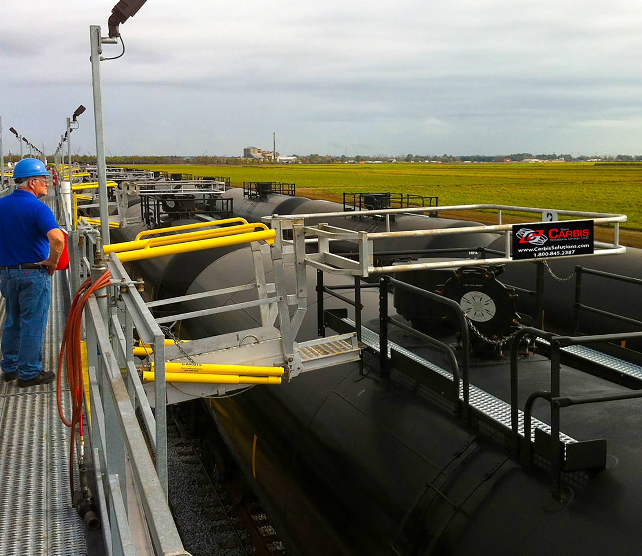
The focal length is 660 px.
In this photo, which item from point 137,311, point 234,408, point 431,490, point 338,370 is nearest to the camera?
point 137,311

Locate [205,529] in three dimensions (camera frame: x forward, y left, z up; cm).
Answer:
(912, 158, -345)

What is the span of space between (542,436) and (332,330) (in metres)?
3.52

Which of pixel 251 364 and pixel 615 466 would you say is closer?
pixel 615 466

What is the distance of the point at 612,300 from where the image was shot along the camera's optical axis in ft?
34.9

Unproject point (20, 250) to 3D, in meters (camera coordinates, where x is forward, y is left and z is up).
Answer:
(6.79, 3.07, 0.28)

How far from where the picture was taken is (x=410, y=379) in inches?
228

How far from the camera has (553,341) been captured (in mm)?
3854

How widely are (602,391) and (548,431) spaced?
1169 millimetres

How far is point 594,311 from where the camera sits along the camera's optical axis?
681 centimetres

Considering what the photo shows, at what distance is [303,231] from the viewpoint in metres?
5.83

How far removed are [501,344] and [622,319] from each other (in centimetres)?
116

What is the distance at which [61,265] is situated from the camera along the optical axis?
6.98 meters

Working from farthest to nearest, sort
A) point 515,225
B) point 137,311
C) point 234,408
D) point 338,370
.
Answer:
1. point 234,408
2. point 338,370
3. point 515,225
4. point 137,311

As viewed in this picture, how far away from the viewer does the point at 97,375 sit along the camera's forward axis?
536 cm

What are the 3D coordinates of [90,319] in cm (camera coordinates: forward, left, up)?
(516, 179, -32)

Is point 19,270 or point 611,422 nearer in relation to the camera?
point 611,422

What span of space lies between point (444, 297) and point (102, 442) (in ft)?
8.89

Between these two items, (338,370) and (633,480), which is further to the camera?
(338,370)

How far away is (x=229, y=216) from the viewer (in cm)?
1861

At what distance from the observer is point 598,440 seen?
4066 millimetres

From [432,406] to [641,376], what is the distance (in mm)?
2095

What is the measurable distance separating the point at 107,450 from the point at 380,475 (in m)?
2.21
